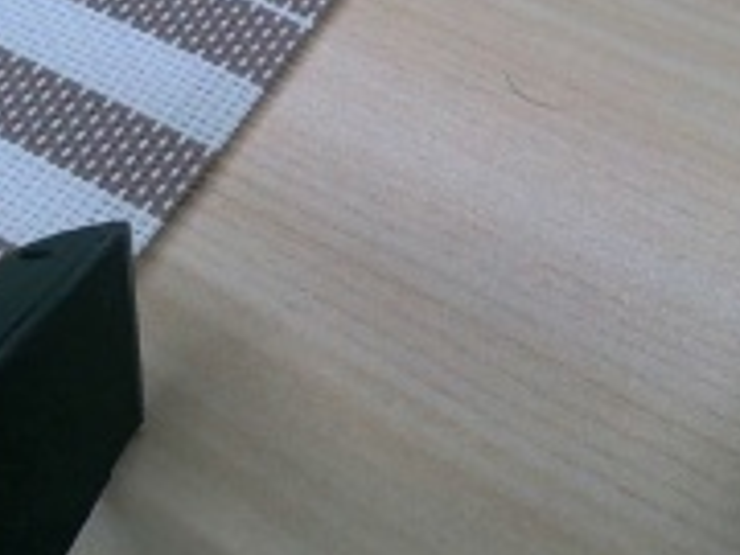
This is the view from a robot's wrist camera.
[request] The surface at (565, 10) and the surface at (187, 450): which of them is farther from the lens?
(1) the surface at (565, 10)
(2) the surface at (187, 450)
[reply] 1
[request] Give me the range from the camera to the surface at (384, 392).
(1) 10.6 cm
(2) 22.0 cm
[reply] 1
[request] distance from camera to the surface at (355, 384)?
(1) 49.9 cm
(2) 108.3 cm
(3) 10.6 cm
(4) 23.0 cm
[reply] 3
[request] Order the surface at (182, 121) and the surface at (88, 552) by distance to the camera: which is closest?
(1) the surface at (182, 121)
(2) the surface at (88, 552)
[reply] 2
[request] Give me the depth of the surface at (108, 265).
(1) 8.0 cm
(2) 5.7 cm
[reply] 1
